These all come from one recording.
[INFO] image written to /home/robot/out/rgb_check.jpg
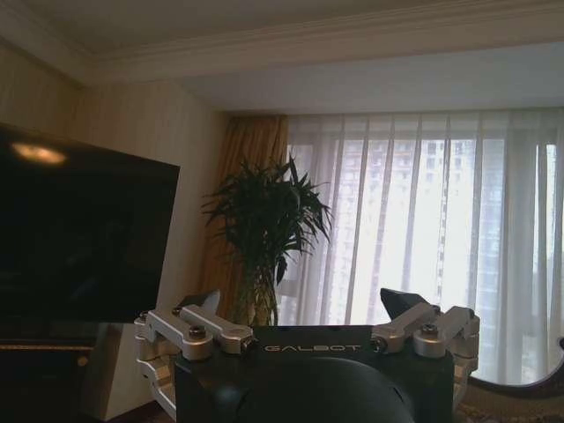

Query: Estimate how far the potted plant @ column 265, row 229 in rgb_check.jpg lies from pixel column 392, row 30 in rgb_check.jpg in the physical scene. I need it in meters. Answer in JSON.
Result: {"value_m": 1.20}
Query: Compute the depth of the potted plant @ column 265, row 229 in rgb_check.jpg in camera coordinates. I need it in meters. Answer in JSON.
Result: {"value_m": 1.89}
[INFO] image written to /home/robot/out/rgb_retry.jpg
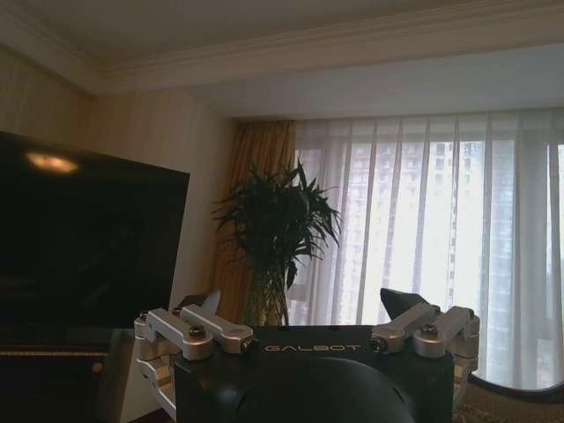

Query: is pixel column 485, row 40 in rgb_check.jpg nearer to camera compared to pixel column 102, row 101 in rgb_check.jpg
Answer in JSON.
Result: {"value": true}
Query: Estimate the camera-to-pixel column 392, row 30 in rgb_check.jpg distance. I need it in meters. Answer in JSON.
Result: {"value_m": 1.72}
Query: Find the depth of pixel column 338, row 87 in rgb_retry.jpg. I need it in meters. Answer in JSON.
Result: {"value_m": 2.08}
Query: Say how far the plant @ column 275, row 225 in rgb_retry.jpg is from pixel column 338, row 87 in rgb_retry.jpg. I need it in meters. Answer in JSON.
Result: {"value_m": 0.92}
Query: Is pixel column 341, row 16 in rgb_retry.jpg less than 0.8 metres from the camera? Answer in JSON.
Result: {"value": false}
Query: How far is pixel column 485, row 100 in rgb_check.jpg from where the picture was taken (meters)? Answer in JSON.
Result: {"value_m": 2.11}
